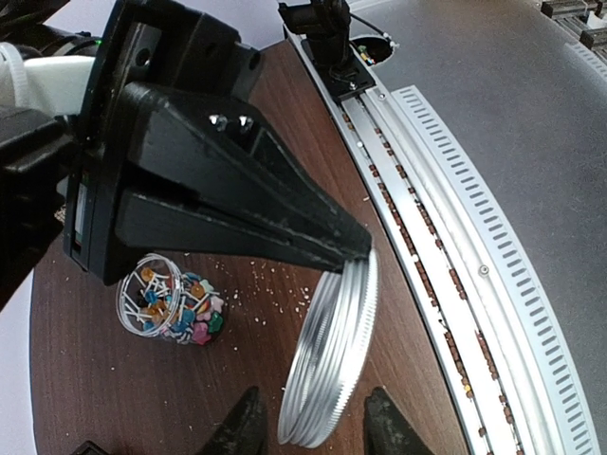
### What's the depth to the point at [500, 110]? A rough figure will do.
36 centimeters

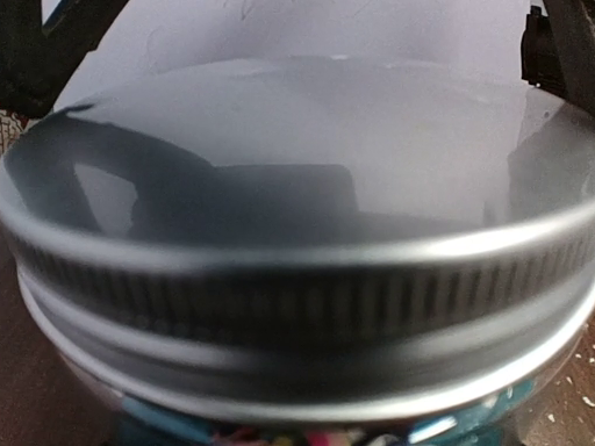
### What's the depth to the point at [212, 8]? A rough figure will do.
51 centimeters

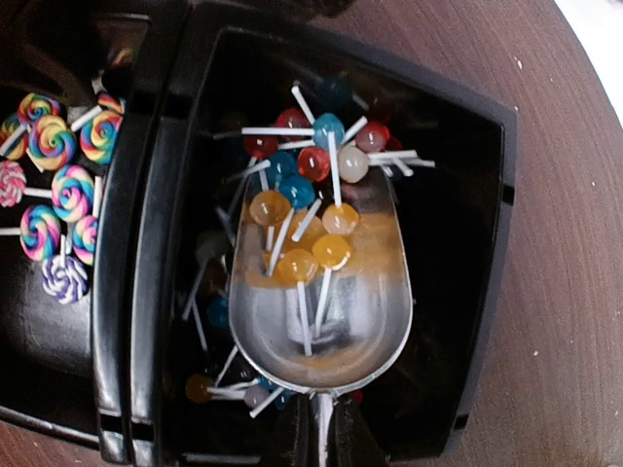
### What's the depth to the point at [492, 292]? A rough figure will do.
11 centimeters

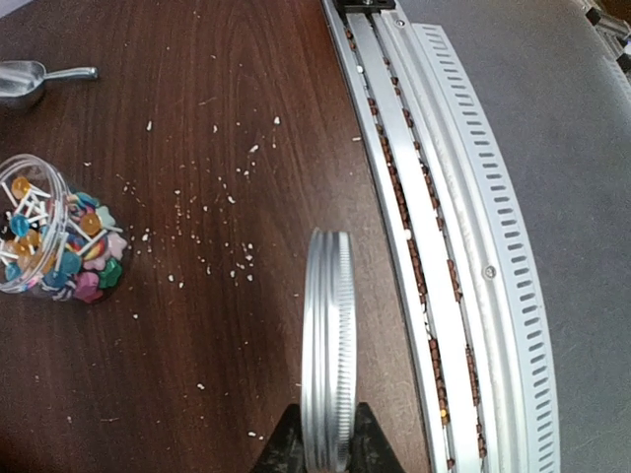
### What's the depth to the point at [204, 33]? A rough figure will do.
29 centimeters

